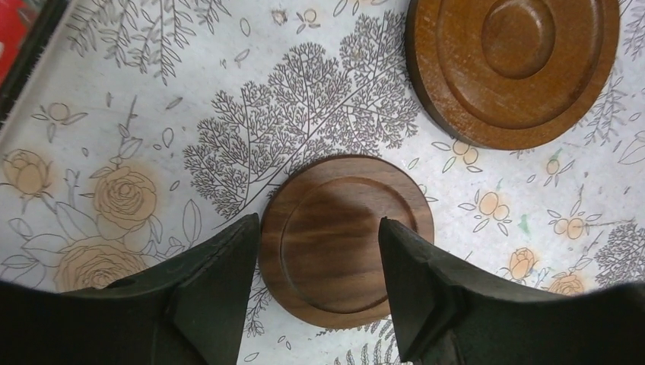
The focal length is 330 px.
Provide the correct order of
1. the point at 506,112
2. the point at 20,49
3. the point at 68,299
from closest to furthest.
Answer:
the point at 68,299
the point at 20,49
the point at 506,112

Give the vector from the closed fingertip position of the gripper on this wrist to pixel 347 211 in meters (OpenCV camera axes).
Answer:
(0.014, -0.007, 0.010)

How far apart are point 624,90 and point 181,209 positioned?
24.6 cm

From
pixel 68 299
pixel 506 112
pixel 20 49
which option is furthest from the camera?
pixel 506 112

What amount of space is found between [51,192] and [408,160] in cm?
16.5

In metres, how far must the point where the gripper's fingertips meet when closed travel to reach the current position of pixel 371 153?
0.05

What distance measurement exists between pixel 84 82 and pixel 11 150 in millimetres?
42

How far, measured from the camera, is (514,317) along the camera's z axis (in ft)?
0.16

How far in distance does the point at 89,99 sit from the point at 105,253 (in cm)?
6.9

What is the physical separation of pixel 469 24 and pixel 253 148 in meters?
0.12

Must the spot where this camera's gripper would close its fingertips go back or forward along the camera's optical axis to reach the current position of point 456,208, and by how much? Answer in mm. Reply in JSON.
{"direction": "forward", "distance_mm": 26}

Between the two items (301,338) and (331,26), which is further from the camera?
(301,338)

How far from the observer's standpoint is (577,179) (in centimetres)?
18.6

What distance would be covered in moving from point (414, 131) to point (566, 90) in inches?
3.20

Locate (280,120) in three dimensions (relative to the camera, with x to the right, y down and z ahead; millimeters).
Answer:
(-20, -31, 153)

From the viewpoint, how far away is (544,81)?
0.536 feet

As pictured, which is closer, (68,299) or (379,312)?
(68,299)

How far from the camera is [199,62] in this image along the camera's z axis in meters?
0.14

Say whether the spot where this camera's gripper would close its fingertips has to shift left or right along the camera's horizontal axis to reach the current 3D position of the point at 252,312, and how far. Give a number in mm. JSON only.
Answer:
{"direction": "left", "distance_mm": 34}

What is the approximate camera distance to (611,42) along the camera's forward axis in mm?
164

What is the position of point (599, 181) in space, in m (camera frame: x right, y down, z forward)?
(0.161, -0.003, 0.189)

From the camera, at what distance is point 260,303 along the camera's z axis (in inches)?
6.52

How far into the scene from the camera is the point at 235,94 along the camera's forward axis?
0.15 metres

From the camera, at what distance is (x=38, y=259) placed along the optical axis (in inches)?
5.68

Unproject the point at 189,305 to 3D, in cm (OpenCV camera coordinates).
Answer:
(-2.9, 2.5, 6.9)

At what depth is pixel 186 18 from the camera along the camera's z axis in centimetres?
13.9
